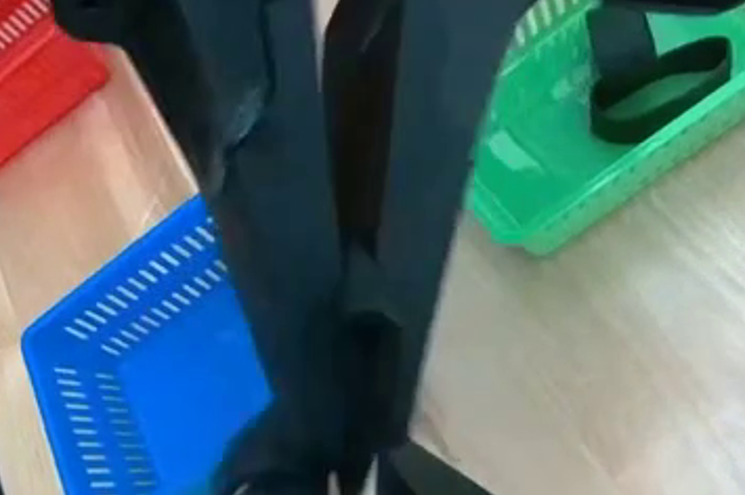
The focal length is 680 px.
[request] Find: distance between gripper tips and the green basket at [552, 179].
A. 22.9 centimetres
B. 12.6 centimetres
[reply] A. 22.9 centimetres
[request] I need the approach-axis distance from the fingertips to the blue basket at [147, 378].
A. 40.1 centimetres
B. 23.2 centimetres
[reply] B. 23.2 centimetres
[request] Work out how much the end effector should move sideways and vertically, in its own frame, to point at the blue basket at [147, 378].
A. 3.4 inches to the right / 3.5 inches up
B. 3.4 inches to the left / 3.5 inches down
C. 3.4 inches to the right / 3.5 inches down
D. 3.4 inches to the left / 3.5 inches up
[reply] B. 3.4 inches to the left / 3.5 inches down
